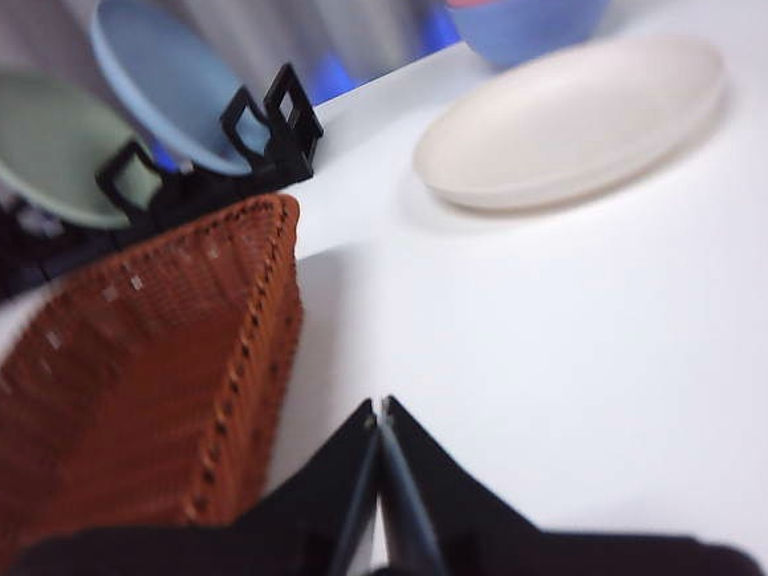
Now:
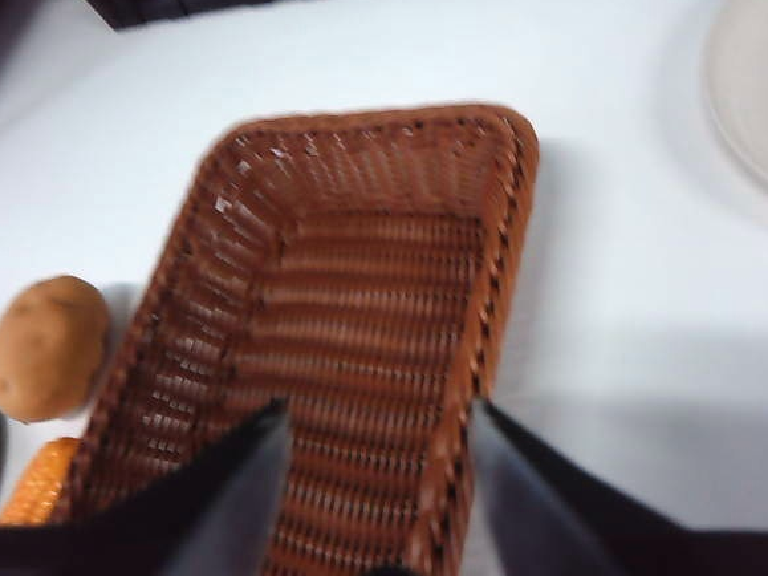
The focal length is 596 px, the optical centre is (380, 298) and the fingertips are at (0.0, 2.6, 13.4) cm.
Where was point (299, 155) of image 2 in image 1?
[125, 290]
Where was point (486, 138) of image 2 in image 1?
[263, 216]
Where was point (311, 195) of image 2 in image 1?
[139, 325]
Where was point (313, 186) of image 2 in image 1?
[141, 316]
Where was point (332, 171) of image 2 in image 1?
[156, 295]
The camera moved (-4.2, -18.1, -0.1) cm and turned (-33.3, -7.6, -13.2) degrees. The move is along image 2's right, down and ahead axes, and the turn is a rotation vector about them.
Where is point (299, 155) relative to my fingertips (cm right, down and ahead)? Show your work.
Same point in image 1: (125, 290)
Lens distortion: small
With the camera's turn undone = (125, 290) rotated by (33.3, 7.6, 13.2) degrees = (223, -157)
Parallax in y = -157 - 155 = -312 px
Pixels from centre = -157 - 298 = -455 px
Depth = (focal length * move down - pixels from centre * move ahead) / parallax = (596 * (-18.1) - (-455) * (-0.1)) / (-312) = (-10787.6 - 45.5) / (-312) = -10833.1 / (-312) = 34.7 cm
Right of the camera = (x - centre x) * depth / focal length = (299 - 380) * 34.7 / 596 = -4.7 cm
Down from the camera = (y - centre y) * depth / focal length = (155 - 298) * 34.7 / 596 = -8.3 cm
Offset = (right, down, depth) - fingertips = (-4.7, -8.3, 34.7) - (0.0, 2.6, 13.4) = (-4.7, -10.9, 21.3) cm
Is that point where the fingertips would close? no
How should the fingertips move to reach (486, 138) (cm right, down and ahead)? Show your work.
Same point in image 1: (263, 216)
Lens distortion: small
With the camera's turn undone = (263, 216) rotated by (33.3, 7.6, 13.2) degrees = (398, -240)
Parallax in y = -240 - 138 = -378 px
Pixels from centre = -240 - 298 = -538 px
Depth = (focal length * move down - pixels from centre * move ahead) / parallax = (596 * (-18.1) - (-538) * (-0.1)) / (-378) = (-10787.6 - 53.8) / (-378) = -10841.4 / (-378) = 28.7 cm
Right of the camera = (x - centre x) * depth / focal length = (486 - 380) * 28.7 / 596 = 5.1 cm
Down from the camera = (y - centre y) * depth / focal length = (138 - 298) * 28.7 / 596 = -7.7 cm
Offset = (right, down, depth) - fingertips = (5.1, -7.7, 28.7) - (0.0, 2.6, 13.4) = (5.1, -10.3, 15.3) cm
Is that point where the fingertips would close? no
